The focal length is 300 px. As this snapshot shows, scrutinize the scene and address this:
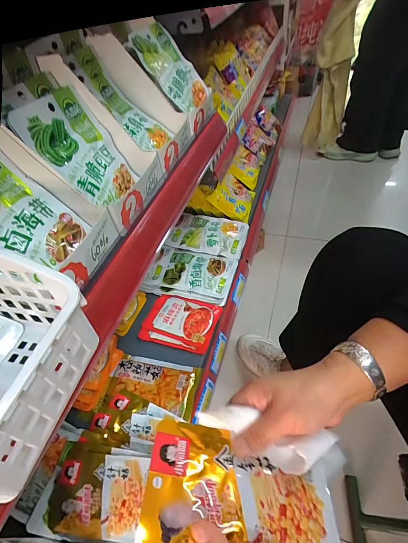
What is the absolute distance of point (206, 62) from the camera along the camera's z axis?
79.3 cm

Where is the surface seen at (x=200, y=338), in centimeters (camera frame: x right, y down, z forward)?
(-0.9, 14.6, 64.9)

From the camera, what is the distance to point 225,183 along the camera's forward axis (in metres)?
0.904

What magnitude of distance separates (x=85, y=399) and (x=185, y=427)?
0.379 meters

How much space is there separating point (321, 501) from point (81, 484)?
1.232 ft

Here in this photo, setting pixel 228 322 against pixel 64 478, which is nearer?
pixel 64 478

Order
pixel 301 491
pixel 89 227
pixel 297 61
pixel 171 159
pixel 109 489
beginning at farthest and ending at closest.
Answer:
pixel 297 61 > pixel 109 489 > pixel 171 159 > pixel 89 227 > pixel 301 491

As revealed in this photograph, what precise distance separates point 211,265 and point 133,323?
0.784 feet

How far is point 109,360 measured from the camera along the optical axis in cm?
62.7

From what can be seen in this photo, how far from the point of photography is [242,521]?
0.778ft

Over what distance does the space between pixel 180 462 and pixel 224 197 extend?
71.0 cm

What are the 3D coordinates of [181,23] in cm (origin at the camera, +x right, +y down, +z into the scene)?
(-3.5, -39.5, 47.2)

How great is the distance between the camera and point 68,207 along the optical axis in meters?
0.317

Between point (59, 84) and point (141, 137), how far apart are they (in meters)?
0.113

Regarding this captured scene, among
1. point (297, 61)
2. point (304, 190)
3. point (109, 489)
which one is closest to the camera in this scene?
point (109, 489)

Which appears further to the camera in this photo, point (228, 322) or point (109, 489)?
point (228, 322)

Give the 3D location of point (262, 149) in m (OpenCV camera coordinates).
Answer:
(0.215, -0.450, 1.099)

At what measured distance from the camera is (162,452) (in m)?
0.262

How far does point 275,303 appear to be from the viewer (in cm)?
95.0

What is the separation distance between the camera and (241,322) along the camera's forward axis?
2.987 ft

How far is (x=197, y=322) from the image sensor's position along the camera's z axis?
0.677 meters

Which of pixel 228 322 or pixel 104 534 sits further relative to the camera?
pixel 228 322

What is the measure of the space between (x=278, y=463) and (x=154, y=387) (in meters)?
0.362
